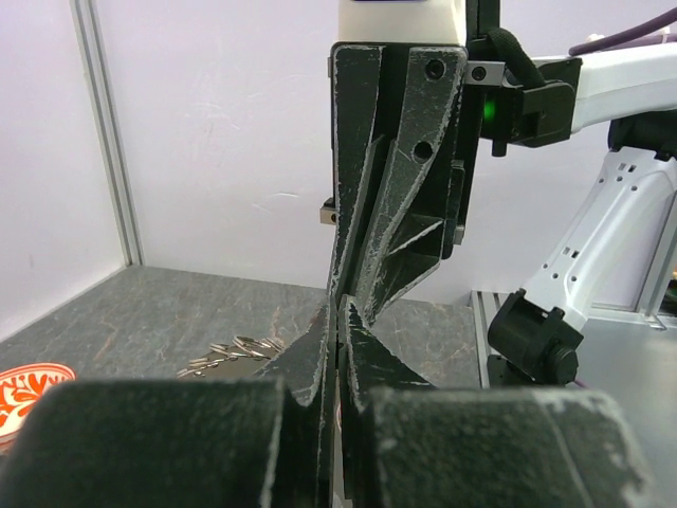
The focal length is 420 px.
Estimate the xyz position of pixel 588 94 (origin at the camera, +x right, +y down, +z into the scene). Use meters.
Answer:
(0.184, -0.121, 0.310)

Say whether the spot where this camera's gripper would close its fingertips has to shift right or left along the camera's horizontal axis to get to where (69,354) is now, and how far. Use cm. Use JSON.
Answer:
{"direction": "left", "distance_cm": 39.9}

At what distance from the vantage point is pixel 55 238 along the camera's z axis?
0.731 metres

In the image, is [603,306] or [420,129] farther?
[603,306]

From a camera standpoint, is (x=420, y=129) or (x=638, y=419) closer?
(x=420, y=129)

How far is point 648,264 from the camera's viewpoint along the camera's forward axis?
701 mm

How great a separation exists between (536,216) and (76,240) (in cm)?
84.5

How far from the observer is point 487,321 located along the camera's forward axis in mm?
702

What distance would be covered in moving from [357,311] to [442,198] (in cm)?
7.9

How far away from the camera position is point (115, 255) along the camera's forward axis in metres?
0.879

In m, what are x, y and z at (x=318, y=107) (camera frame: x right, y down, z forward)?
(-0.044, -0.257, 0.717)

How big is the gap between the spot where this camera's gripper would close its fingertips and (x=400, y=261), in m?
0.052

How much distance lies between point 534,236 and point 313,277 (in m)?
0.425

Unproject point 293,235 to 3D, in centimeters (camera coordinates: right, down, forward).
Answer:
(-10.1, -4.0, 82.1)

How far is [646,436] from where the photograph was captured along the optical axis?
1.559 feet

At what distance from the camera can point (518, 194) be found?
0.710 meters

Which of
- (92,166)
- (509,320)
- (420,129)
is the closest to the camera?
(420,129)

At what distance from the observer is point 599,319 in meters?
0.710

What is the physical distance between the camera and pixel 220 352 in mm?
604

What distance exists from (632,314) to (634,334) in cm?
6.3

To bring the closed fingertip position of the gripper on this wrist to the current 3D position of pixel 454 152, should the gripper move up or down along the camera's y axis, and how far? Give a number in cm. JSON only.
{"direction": "up", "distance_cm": 6.2}

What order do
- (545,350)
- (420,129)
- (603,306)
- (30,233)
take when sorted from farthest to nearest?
1. (603,306)
2. (30,233)
3. (545,350)
4. (420,129)

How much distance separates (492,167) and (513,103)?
54.1 centimetres

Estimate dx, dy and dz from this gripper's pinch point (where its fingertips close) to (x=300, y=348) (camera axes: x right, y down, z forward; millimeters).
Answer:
(-9, 4, -50)

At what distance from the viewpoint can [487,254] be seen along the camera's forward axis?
2.505ft

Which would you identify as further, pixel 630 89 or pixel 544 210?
pixel 544 210

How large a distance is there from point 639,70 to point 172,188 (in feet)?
2.551
